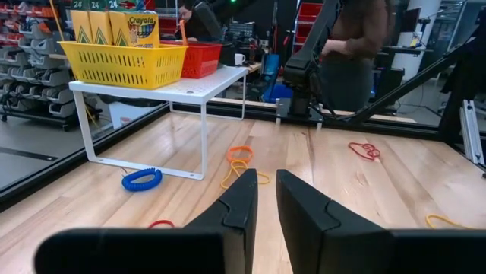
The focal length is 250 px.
**Question:** Would the gripper, opening to 0.9 inches, be too small for the yellow basket at pixel (x=140, y=68)?
**Answer:** yes

**Question:** Does the yellow basket at pixel (x=140, y=68) need moving right or left to be centred horizontally in the frame?
**Answer:** right

**Question:** Please state how far the yellow basket at pixel (x=140, y=68) has to travel left/right, up/down and forward/back, in directions relative to the camera, to get to the red basket at pixel (x=203, y=52). No need to be exact.
**Answer:** 3 inches to the right / 2 inches up / 4 inches forward

